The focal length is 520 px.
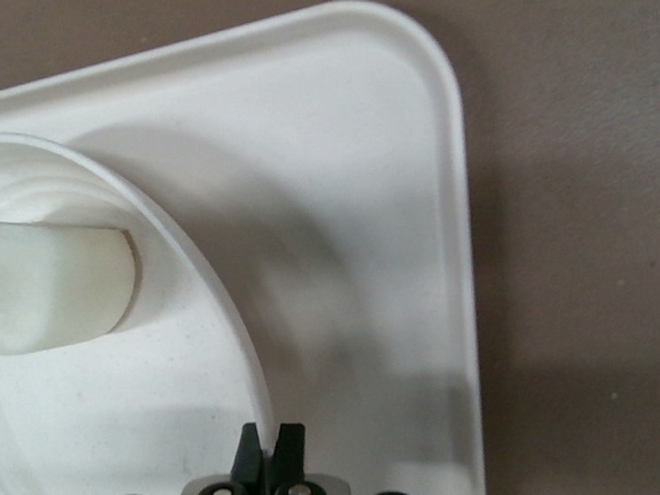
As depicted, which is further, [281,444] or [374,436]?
[374,436]

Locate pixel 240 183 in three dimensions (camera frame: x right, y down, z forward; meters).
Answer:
(-0.030, -0.022, 0.176)

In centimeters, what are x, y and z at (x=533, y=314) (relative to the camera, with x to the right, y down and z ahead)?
(5.8, 1.9, 15.1)

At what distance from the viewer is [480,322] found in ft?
0.512

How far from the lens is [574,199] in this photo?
144 mm

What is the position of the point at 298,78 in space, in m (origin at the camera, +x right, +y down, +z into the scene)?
(-0.010, -0.052, 0.162)

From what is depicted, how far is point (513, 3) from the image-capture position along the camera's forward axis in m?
0.143

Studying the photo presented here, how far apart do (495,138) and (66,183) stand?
0.477 feet

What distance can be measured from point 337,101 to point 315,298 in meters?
0.063

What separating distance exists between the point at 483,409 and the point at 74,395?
159 millimetres

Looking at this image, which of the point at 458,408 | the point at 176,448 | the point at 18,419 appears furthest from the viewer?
the point at 18,419

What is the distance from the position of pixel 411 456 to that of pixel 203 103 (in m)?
0.136

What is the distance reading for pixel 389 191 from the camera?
156 mm

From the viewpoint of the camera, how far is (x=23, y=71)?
209 mm

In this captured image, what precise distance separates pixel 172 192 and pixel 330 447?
4.16 inches

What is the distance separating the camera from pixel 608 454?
0.485ft

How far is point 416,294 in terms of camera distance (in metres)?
0.157

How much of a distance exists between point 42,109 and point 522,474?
21.8cm

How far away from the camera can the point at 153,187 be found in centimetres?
18.8

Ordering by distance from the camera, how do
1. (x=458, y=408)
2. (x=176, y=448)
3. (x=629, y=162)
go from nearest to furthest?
1. (x=629, y=162)
2. (x=458, y=408)
3. (x=176, y=448)

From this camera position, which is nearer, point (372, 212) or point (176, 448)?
point (372, 212)

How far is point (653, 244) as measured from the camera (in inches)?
5.44

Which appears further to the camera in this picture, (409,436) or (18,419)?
(18,419)
